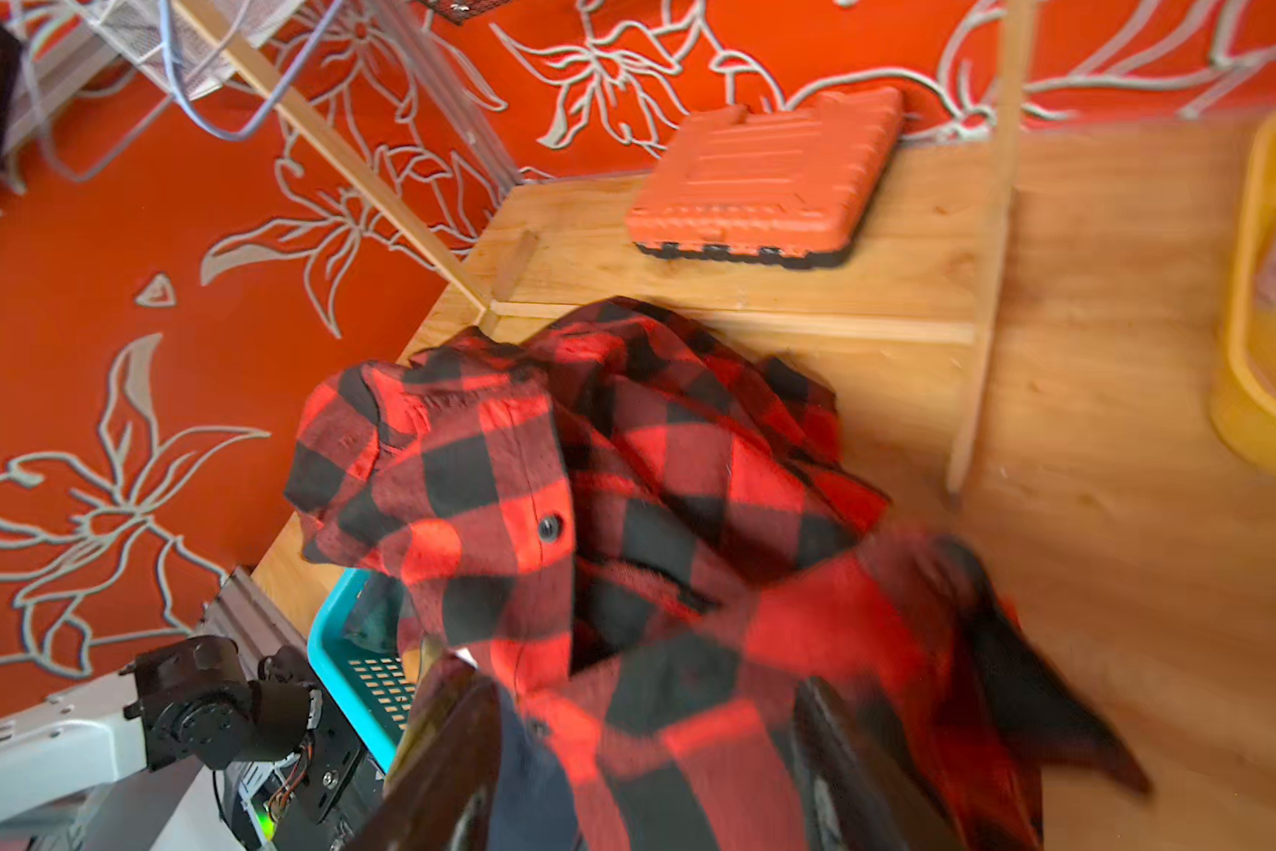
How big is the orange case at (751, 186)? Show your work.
Real size ≈ 26.7 cm
Opposite edges: (638, 197), (880, 174)
Size in the image = sqrt((880 - 638)^2 + (197 - 174)^2) = 243 px
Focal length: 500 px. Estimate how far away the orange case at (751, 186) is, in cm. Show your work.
Depth = focal length * real size / size in the image = 500 * 26.7 / 243 = 54.9 cm
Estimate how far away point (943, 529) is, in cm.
34.4
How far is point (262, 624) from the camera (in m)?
0.621
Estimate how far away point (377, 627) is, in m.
0.414
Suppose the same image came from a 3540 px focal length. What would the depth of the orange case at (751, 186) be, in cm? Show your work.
Depth = focal length * real size / size in the image = 3540 * 26.7 / 243 = 389.0 cm
